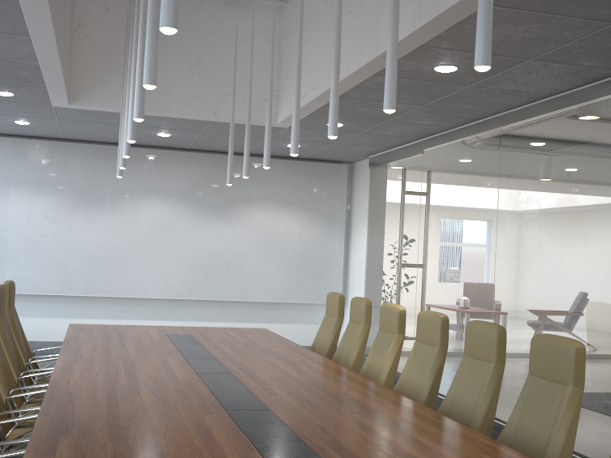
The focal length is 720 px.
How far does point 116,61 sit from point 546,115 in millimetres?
5039

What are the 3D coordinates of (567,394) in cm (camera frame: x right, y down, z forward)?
(145, 92, 404)

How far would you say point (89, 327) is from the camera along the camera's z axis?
7755 millimetres

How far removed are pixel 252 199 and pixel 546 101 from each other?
19.6 ft

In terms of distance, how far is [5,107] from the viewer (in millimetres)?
9027

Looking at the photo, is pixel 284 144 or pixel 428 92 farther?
pixel 284 144

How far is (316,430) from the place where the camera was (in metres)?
3.72

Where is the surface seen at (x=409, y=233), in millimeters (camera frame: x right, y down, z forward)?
(1490, 61, 10441)

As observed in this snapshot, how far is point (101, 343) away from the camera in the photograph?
657 cm

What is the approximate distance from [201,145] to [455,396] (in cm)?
752

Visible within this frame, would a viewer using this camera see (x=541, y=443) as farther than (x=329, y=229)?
No

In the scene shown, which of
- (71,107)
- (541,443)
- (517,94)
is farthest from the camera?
(71,107)

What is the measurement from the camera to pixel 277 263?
12.4 meters

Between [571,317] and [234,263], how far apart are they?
6.51 m

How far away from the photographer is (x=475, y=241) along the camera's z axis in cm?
865

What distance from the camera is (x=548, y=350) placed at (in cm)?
423

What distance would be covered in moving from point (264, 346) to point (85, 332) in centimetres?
190

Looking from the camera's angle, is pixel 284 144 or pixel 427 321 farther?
pixel 284 144

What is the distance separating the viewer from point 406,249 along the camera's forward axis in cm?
1051

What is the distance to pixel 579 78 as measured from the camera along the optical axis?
259 inches

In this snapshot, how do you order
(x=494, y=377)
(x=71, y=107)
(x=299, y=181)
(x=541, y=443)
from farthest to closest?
(x=299, y=181) → (x=71, y=107) → (x=494, y=377) → (x=541, y=443)

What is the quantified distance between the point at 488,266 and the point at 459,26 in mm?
3722

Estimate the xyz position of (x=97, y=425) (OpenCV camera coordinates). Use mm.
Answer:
(-1046, 989, 3551)
